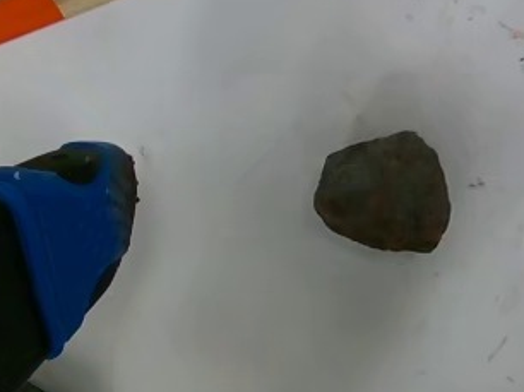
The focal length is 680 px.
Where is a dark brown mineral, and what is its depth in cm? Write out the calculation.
Location: (381, 197)
Endpoints: (315, 192), (447, 192)
Size in pixels = 447 - 315 = 132 px
Actual size: about 2.4 cm
Distance from the camera = focal length * actual size / size in pixels = 680 * 2.4 / 132 = 12.4 cm
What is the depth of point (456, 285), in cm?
14.7
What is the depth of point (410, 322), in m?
0.15
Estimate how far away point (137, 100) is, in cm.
13.4
